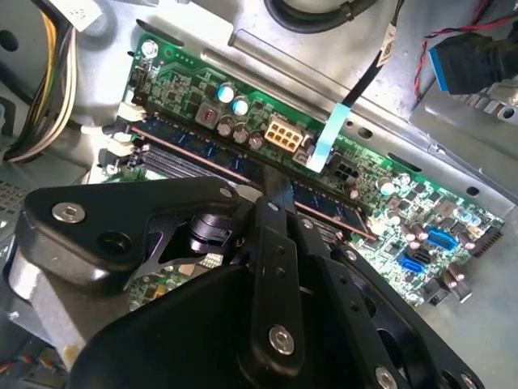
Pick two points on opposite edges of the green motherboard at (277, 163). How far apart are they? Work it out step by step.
True size ≈ 24.1 cm
Edge pixels: (128, 85), (465, 262)
Size in pixels = √((465 − 128)² + (262 − 85)²) = 381 px
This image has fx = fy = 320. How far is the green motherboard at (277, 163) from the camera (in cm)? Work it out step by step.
Depth = focal length × true size / size in pixels = 320 × 24.1 / 381 = 20.2 cm
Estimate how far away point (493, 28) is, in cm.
12.2
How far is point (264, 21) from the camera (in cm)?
16.5
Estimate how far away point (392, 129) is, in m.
0.190
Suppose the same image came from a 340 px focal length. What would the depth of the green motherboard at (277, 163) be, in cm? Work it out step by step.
Depth = focal length × true size / size in pixels = 340 × 24.1 / 381 = 21.5 cm
